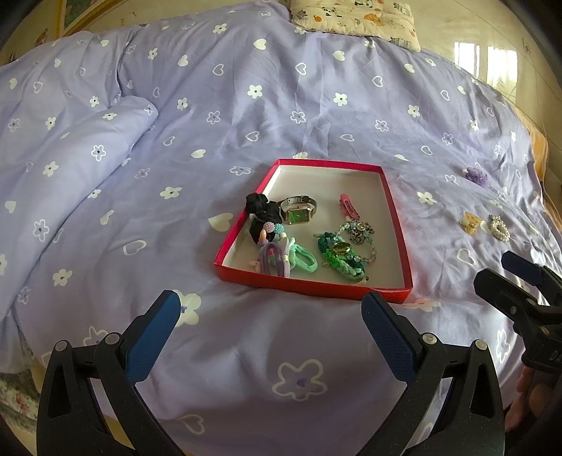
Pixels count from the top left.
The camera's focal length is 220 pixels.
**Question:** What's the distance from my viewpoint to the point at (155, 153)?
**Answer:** Roughly 506 mm from the viewpoint.

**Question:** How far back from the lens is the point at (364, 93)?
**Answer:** Roughly 501 mm.

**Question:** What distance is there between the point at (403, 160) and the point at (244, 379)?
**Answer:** I'd say 518 mm.

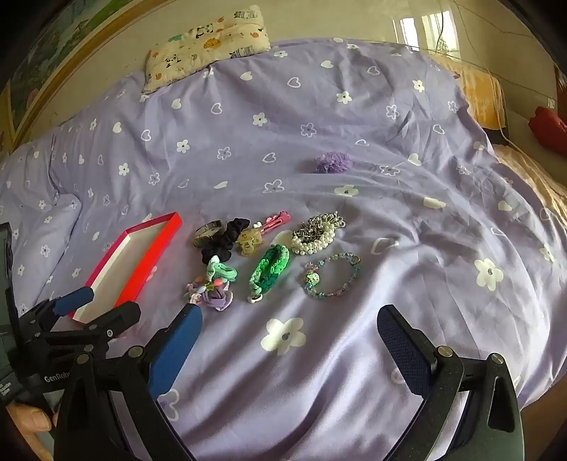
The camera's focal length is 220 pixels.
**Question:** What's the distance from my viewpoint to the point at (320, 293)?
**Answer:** Roughly 221 mm from the viewpoint.

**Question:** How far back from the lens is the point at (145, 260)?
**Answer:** Roughly 313 mm.

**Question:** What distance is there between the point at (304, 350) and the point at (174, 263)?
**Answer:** I'd say 265 mm.

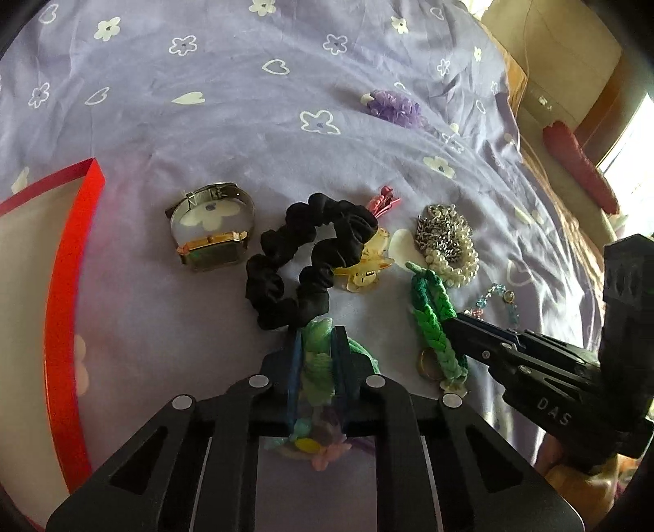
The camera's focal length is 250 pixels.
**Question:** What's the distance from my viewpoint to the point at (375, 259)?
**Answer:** Roughly 144 mm from the viewpoint.

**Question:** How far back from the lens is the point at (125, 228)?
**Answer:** Roughly 137 mm.

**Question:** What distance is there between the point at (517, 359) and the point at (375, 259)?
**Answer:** I'd say 101 mm.

